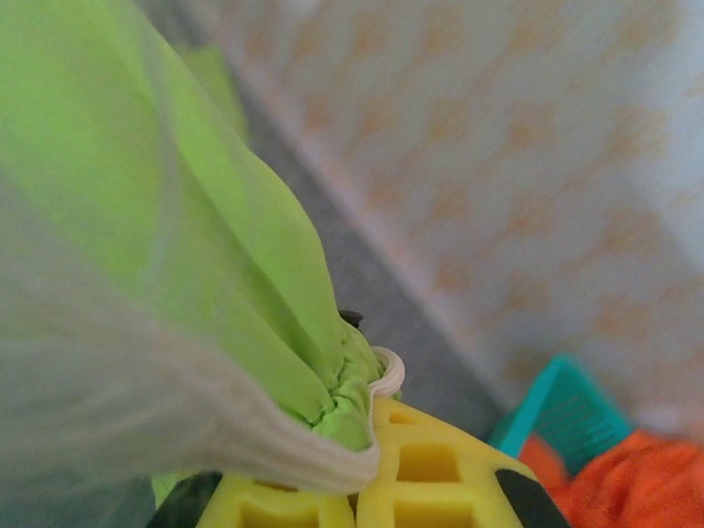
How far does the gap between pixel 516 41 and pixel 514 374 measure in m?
0.383

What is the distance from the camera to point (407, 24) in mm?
478

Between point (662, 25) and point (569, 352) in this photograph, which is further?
point (569, 352)

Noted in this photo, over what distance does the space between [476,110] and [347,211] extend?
20.1cm

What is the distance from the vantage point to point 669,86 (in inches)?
14.41

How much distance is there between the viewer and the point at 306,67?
57.4cm

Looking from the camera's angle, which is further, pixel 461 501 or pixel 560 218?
pixel 560 218

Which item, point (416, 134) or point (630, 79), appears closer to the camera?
point (630, 79)

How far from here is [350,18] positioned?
1.687 feet

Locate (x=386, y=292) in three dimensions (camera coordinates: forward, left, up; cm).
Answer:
(52.1, -3.6, -3.8)

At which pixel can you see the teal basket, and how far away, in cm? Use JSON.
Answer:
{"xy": [556, 402], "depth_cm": 46.4}

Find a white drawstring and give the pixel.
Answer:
(220, 429)

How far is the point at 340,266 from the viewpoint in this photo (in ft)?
1.650

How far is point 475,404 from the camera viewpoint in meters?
0.497

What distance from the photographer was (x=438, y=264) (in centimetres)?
55.6

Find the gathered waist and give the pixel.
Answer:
(347, 396)

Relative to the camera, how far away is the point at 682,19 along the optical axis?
34.9 centimetres

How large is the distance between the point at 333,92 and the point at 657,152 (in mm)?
370

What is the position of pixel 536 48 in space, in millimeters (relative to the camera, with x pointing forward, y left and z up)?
(414, -174, 205)

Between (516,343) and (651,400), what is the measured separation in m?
0.148
